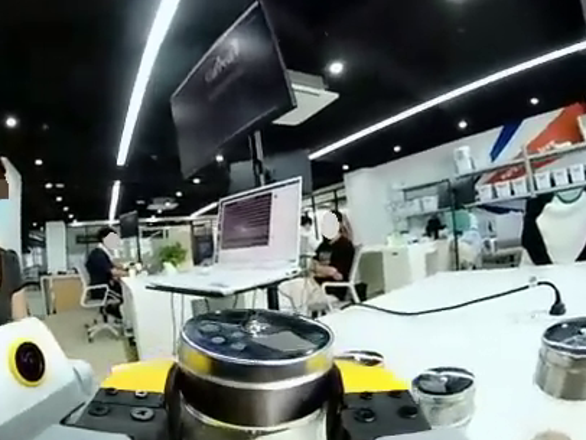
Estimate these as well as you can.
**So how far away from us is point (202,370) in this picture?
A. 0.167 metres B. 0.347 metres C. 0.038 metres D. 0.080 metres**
D

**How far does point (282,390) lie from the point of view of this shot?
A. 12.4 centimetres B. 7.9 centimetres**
B

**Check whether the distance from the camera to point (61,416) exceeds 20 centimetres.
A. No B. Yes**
A

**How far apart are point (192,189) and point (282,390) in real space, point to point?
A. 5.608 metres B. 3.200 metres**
A

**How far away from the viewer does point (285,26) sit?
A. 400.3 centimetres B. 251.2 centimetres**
B

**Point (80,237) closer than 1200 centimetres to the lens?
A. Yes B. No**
A

